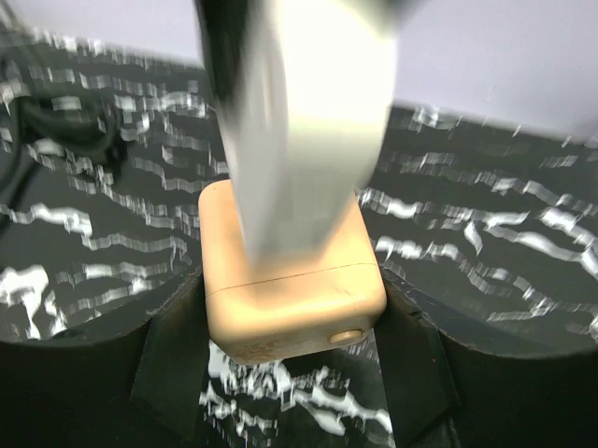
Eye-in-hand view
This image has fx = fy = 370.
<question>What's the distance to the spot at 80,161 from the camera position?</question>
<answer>29.4cm</answer>
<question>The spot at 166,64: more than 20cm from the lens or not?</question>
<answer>yes</answer>
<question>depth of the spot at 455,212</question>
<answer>26.0cm</answer>
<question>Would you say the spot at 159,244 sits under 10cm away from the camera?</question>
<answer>no</answer>
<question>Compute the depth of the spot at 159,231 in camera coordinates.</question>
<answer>25.4cm</answer>
